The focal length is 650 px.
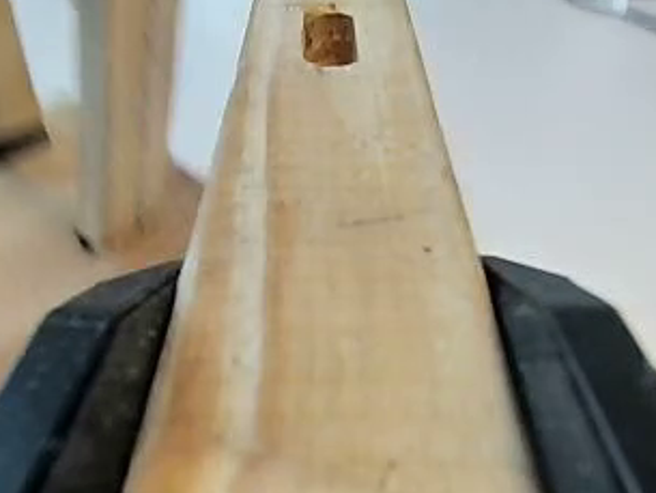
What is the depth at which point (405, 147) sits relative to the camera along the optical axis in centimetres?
10.9

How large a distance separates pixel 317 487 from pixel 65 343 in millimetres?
31

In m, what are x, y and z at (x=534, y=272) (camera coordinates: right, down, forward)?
(0.028, 0.004, 0.087)

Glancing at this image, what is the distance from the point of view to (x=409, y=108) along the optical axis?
0.116 meters

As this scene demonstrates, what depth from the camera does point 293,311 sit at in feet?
0.277

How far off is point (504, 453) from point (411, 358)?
0.051 ft

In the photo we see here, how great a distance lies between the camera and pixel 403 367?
0.078m

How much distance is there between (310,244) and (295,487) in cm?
3.6

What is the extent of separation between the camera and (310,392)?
0.246 feet

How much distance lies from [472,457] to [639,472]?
1.7 centimetres

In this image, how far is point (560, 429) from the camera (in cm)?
6.4

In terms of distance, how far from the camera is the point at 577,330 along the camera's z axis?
0.071 m

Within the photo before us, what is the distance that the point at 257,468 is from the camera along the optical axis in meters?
0.068

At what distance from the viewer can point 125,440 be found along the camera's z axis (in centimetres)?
7.0

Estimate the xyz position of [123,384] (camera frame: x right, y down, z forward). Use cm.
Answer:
(-2.2, 1.5, 7.2)

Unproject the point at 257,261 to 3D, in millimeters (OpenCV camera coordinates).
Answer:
(-10, 2, 91)

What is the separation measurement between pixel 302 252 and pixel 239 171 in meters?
0.021

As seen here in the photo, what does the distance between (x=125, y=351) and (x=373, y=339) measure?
2.9 cm
